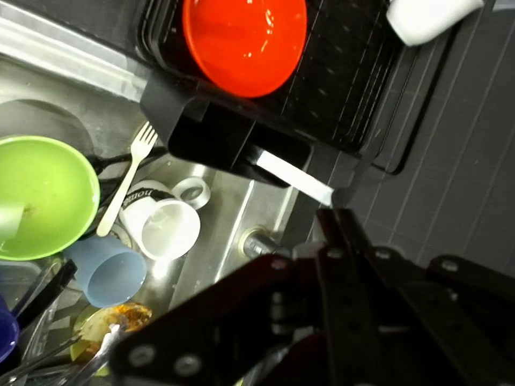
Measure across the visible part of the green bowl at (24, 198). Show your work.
Physical size: about 14.4 cm
Edge pixels: (24, 135), (24, 260)
Apparent size = 260 - 135 = 125 px
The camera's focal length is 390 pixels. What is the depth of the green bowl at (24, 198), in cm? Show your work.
Depth = focal length * physical size / apparent size = 390 * 14.4 / 125 = 44.9 cm
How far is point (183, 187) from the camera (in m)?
0.61
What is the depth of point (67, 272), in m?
0.48
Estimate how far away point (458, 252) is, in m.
0.50
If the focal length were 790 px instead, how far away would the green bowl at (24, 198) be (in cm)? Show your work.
Depth = focal length * physical size / apparent size = 790 * 14.4 / 125 = 91.0 cm
